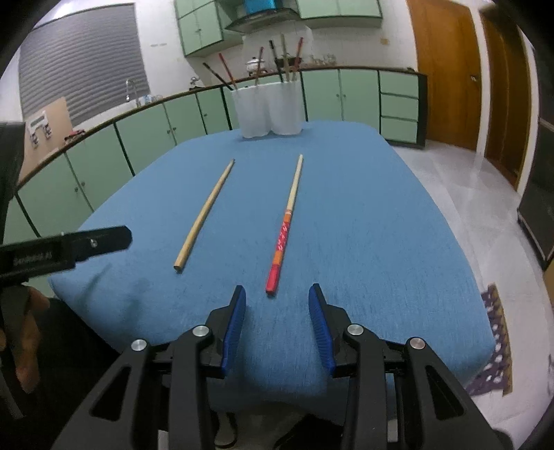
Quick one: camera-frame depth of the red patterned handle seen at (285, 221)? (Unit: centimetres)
18.7 cm
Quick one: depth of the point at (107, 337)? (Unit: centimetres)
11.8 cm
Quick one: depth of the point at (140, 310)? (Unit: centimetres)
13.6 cm
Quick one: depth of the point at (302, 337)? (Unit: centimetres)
11.1 cm
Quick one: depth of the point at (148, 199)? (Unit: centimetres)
29.4 cm
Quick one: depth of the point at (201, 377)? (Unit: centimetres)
5.4 cm
